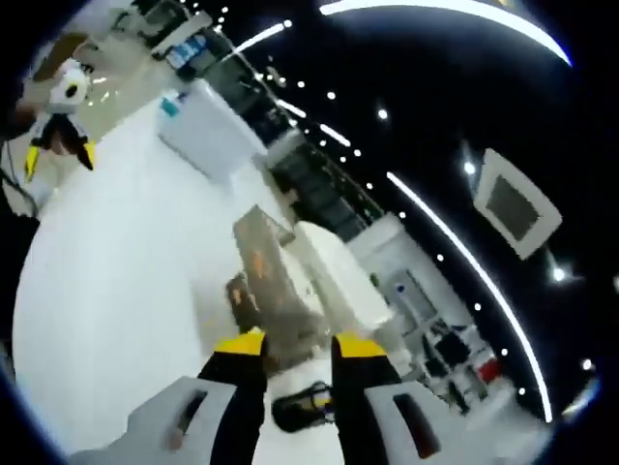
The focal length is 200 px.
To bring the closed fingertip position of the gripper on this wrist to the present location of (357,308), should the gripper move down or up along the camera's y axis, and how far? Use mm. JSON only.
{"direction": "down", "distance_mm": 48}

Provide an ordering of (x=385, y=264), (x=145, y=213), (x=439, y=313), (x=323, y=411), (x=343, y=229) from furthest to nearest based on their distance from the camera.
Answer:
1. (x=343, y=229)
2. (x=385, y=264)
3. (x=439, y=313)
4. (x=145, y=213)
5. (x=323, y=411)

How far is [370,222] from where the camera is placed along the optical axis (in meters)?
5.257

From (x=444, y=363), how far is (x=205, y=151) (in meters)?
3.223

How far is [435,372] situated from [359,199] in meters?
4.635

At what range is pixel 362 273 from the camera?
1.434 ft

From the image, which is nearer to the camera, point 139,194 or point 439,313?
point 139,194

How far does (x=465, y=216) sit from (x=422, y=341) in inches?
112.44

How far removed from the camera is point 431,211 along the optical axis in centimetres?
316.3

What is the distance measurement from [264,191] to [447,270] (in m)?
4.557

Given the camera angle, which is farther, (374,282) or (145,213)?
(374,282)

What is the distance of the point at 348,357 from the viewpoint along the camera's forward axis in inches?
3.10

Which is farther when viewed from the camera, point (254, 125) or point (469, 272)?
point (254, 125)

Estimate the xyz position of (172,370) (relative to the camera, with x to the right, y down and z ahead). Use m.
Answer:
(-0.181, 0.180, 0.196)

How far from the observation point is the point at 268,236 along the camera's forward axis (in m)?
0.273

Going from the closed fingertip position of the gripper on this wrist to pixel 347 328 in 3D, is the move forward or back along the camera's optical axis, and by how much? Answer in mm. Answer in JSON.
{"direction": "forward", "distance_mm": 148}

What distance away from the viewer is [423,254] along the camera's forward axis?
4.571 meters

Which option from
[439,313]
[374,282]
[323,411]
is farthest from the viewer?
[439,313]

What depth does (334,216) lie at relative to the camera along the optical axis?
5.653 m

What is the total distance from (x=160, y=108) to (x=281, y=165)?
241.08 inches

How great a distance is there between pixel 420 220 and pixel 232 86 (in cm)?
661.0

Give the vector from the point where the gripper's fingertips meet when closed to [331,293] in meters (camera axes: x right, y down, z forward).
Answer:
(0.031, 0.027, 0.182)

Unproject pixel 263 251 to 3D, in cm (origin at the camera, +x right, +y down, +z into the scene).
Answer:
(-5.3, 1.5, 26.6)

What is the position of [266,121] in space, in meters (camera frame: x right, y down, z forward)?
(-1.234, -3.913, 5.907)

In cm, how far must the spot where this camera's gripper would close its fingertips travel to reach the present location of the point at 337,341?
3.3

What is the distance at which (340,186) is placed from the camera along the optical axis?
18.722 feet

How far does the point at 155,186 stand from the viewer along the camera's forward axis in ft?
1.317
